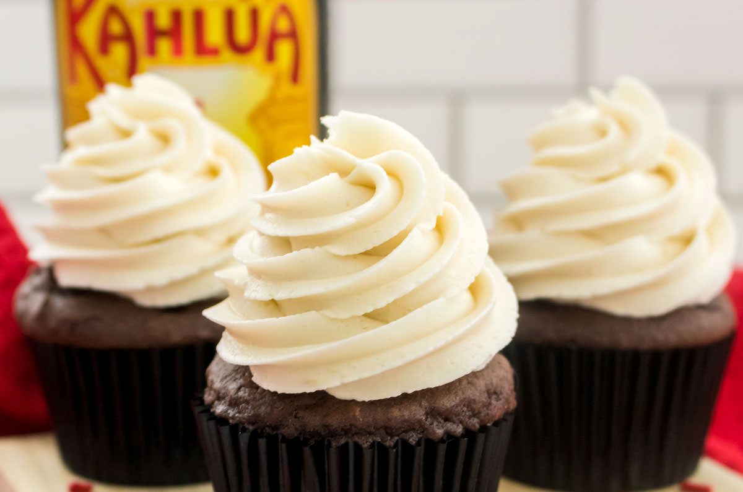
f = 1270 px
width of the white frosting swirl near (363, 272):
6.4 cm
the chocolate cupcake near (134, 280) or the white frosting swirl near (363, 272) farther away:
the chocolate cupcake
the chocolate cupcake near (134, 280) longest dimension:
11.2 cm
the pleated paper cupcake wrapper near (126, 411) z distance from camera:
35.2 cm
